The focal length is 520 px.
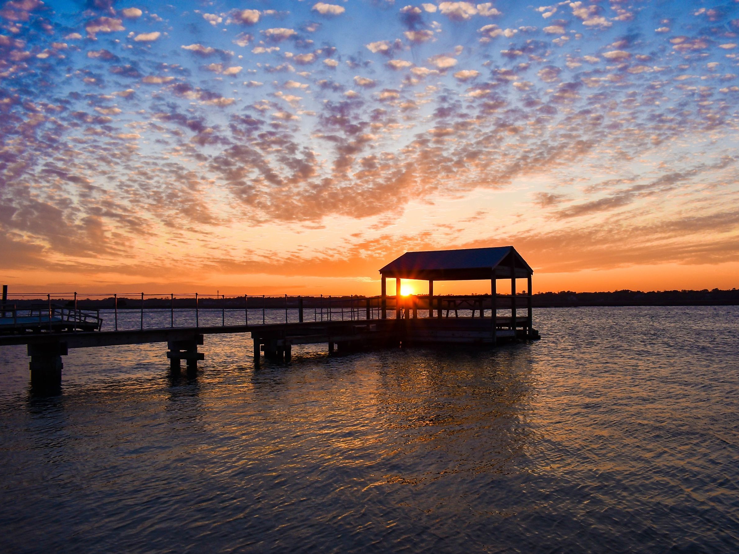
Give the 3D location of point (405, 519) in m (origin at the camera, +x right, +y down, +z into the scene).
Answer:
(0.51, 3.35, 7.19)

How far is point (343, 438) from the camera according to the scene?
11.3 m

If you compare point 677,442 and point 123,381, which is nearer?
point 677,442

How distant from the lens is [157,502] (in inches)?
311

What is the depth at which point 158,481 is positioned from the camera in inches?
347

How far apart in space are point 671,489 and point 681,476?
30.5 inches

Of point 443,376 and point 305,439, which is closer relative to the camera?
point 305,439

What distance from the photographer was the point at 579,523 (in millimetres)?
6978

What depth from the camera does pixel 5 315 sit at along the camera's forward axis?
78.6 feet

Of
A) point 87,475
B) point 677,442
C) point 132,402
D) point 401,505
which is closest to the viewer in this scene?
point 401,505

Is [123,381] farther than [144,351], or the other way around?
[144,351]

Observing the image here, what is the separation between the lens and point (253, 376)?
22128 mm

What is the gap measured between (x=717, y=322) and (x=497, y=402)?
238 feet

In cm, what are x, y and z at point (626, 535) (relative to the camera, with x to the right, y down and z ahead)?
(330, 333, 662)

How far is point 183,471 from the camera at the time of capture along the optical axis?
9273 mm

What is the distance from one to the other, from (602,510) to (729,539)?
5.03 ft

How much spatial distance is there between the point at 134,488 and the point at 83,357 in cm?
2755

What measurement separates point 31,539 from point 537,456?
26.8ft

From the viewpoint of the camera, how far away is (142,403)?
1626 centimetres

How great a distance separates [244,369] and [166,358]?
8.81m

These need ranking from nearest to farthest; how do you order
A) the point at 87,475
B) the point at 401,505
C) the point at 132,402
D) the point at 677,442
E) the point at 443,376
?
the point at 401,505
the point at 87,475
the point at 677,442
the point at 132,402
the point at 443,376

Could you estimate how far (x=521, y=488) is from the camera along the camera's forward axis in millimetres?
8314

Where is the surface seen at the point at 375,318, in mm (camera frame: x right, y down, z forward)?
(404, 2810, 34625)
